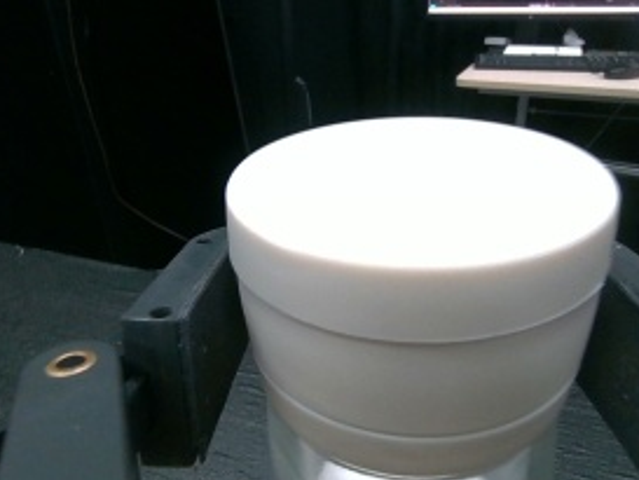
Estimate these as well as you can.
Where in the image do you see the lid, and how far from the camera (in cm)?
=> x=422, y=204, 7.1cm
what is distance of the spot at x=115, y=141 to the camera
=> around 142.3cm
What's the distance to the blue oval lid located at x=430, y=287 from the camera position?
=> I can't find the blue oval lid in this picture.
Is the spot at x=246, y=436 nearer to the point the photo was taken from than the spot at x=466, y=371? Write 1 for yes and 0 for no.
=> 0
